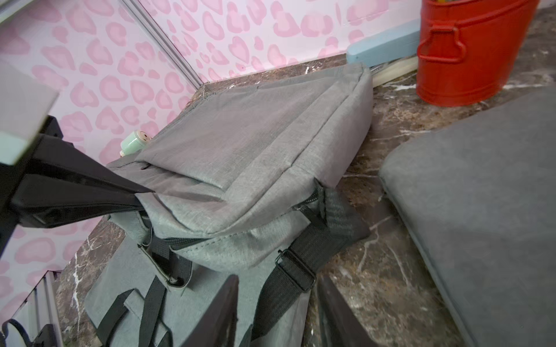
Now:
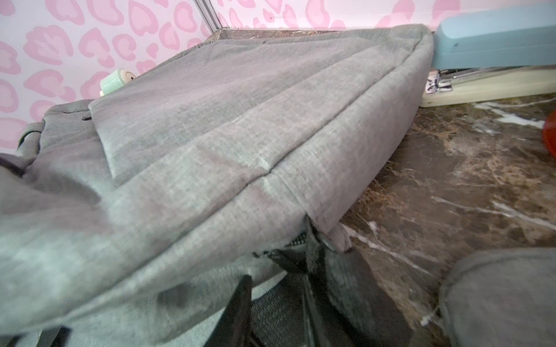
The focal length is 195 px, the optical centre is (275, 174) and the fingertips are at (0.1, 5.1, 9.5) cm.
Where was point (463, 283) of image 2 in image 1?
[385, 164]
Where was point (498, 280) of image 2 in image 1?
[398, 156]
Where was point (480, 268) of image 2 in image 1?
[391, 155]
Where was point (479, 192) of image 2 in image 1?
[392, 128]
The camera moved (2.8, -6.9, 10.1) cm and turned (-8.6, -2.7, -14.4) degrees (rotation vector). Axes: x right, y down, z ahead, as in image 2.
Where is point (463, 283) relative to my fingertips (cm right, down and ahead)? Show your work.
In image 1: (385, 164)
Lens distortion: small
With the camera's turn undone = (385, 164) rotated by (8.6, 2.7, 14.4) degrees = (401, 164)
Shift in y = 164 − 283 = -119 px
Pixels from centre = 164 − 174 = -10 px
Depth = (focal length × move down − pixels from centre × move ahead) / shift = (195 × (-6.9) − (-10) × 10.1) / (-119) = (-1345.5 − (-101)) / (-119) = -1244.5 / (-119) = 10.5 cm
Right of the camera ≈ 10.1 cm
Down from the camera ≈ 5.5 cm
From the fingertips = (right, down, depth) − fingertips = (10.1, 5.5, 10.5) − (0.1, 5.1, 9.5) = (10.0, 0.4, 1.0) cm
Would closing now pinch that exact spot? no
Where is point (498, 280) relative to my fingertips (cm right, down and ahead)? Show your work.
In image 1: (398, 156)
Lens distortion: small
With the camera's turn undone = (398, 156) rotated by (8.6, 2.7, 14.4) degrees = (417, 159)
Shift in y = 159 − 280 = -121 px
Pixels from centre = 159 − 174 = -15 px
Depth = (focal length × move down − pixels from centre × move ahead) / shift = (195 × (-6.9) − (-15) × 10.1) / (-121) = (-1345.5 − (-151.5)) / (-121) = -1194 / (-121) = 9.9 cm
Right of the camera ≈ 11.4 cm
Down from the camera ≈ 5.1 cm
From the fingertips = (right, down, depth) − fingertips = (11.4, 5.1, 9.9) − (0.1, 5.1, 9.5) = (11.3, 0.0, 0.4) cm
Would closing now pinch that exact spot? no
